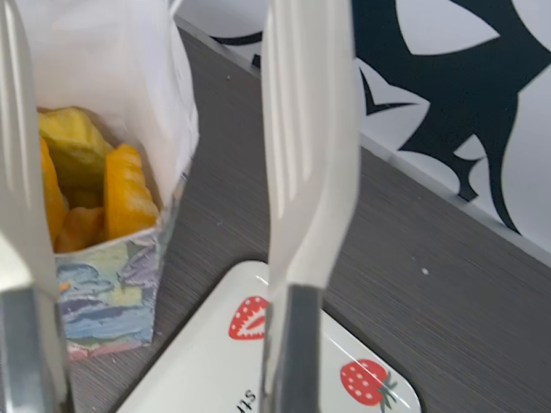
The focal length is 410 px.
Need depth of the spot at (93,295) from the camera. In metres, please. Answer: 0.25 metres.
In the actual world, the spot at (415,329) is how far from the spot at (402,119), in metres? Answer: 0.26 metres.
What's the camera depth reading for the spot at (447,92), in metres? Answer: 0.57 metres.
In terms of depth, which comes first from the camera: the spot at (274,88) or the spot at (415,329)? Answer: The spot at (274,88).
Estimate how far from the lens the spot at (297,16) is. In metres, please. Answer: 0.09 metres.
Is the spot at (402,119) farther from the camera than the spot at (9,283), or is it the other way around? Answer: The spot at (402,119).
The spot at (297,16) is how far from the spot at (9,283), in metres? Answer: 0.07 metres.
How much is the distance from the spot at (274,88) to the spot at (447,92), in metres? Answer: 0.53 metres.
